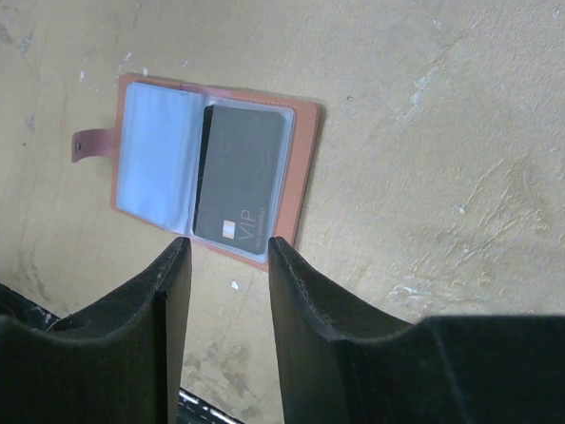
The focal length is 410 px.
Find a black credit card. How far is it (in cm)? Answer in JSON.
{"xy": [241, 141], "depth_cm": 25.2}
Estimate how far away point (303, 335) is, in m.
0.07
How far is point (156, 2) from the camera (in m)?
0.29
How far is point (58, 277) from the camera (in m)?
0.39
